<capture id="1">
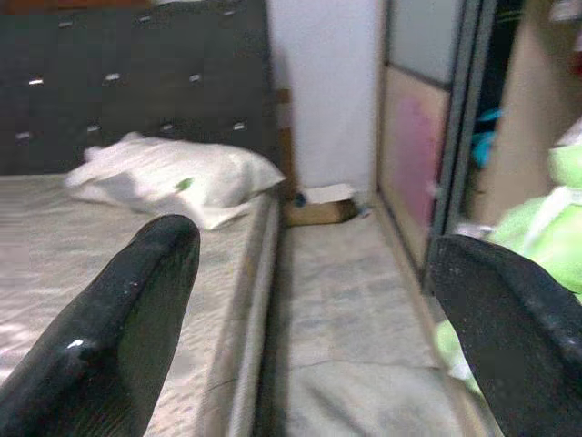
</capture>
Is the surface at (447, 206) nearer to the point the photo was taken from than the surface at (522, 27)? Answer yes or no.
no
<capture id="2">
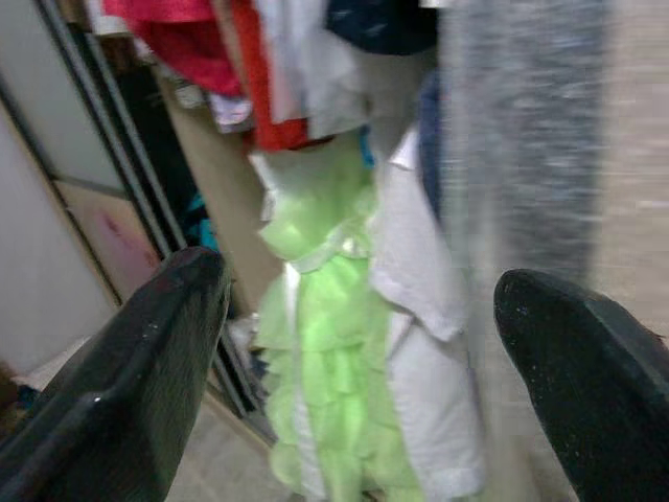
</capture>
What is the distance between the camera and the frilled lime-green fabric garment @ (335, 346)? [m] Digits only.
0.689
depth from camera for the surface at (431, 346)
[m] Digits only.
0.501
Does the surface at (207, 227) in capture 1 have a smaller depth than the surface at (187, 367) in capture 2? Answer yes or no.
no
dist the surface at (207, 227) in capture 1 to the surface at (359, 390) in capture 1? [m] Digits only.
0.575
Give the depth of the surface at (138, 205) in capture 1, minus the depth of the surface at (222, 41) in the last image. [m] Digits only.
0.498
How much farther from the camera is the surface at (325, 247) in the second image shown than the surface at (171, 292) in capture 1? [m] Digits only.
0.616
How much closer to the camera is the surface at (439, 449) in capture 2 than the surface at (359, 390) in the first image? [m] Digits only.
0.420
